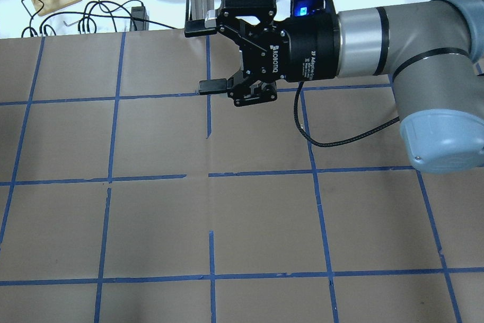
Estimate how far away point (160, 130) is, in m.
0.944
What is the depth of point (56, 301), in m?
0.780
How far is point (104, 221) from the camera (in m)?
0.851
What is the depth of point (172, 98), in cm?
98.7
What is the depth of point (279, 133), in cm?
91.9
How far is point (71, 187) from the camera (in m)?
0.891
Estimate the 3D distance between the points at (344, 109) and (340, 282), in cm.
43.5
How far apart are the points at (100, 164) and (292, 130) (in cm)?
48.3
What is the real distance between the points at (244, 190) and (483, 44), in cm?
54.0
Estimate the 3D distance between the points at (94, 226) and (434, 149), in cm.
69.1
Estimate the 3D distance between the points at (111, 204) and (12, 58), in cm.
57.2
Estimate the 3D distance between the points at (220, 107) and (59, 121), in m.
0.426
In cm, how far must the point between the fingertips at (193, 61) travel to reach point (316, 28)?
15.0
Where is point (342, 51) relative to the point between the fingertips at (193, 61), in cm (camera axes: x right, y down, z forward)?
16.7, 0.8, -5.8
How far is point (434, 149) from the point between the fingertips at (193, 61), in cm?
28.7
